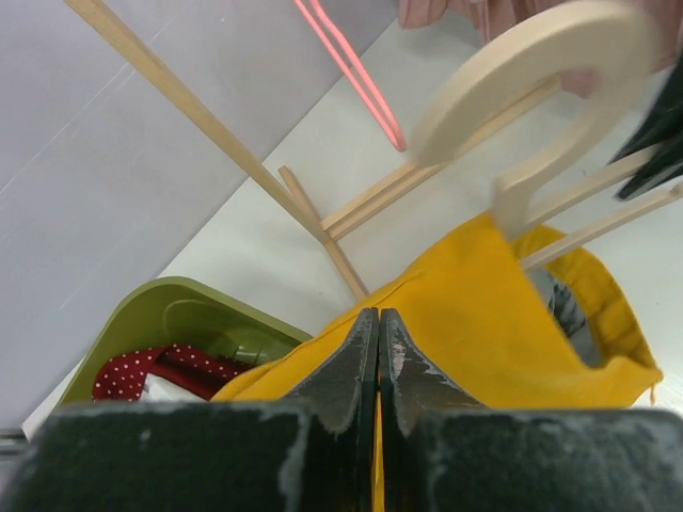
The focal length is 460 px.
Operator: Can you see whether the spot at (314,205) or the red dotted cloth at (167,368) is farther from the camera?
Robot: It would be the spot at (314,205).
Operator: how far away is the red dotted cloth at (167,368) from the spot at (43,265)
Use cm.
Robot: It comes to 23.1 cm.
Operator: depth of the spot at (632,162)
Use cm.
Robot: It's about 20.3 cm away.
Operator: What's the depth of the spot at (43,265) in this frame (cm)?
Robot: About 57.9 cm.
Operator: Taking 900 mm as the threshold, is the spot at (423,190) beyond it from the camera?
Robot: No.
